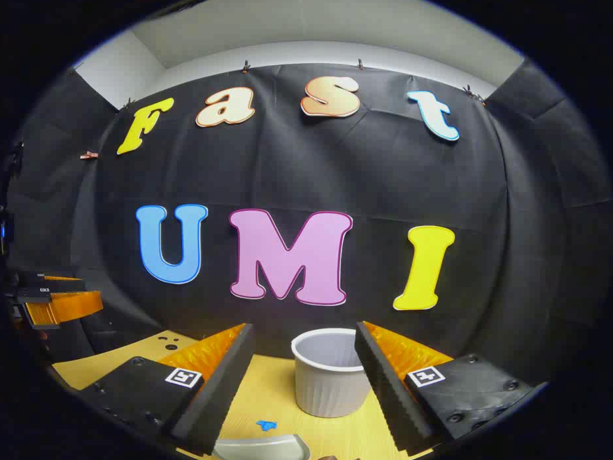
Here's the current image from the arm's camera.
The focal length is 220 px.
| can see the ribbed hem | No |
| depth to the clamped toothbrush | Clamped toothbrush not found |
